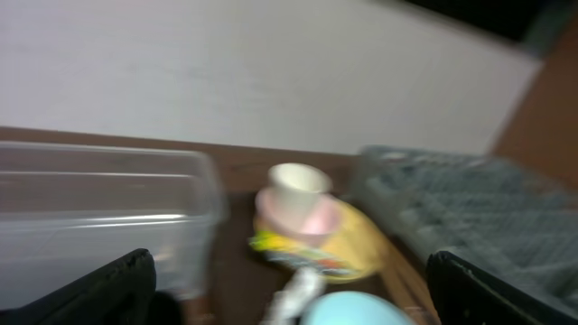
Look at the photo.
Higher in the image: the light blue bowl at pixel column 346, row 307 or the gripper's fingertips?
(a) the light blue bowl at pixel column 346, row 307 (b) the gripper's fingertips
b

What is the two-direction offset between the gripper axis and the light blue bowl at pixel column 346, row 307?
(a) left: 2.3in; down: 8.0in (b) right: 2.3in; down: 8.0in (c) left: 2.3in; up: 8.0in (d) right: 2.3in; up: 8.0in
b

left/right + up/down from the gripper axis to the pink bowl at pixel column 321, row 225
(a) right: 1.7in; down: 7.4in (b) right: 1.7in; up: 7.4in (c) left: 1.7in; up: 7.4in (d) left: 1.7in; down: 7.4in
a

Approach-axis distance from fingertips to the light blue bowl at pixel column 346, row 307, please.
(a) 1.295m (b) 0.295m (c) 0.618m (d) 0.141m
d

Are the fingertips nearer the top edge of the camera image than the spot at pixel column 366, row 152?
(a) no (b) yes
a

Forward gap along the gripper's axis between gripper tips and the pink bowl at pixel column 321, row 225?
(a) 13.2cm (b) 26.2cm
b

